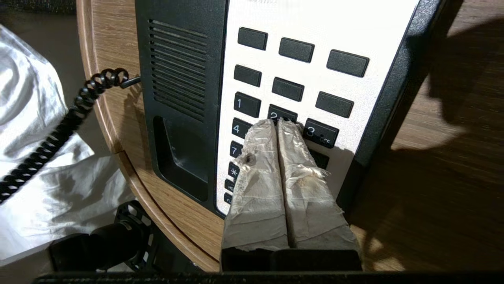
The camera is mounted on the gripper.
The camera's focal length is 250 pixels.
Which is further off, the keypad near (321,133) or the black phone handset?
the black phone handset

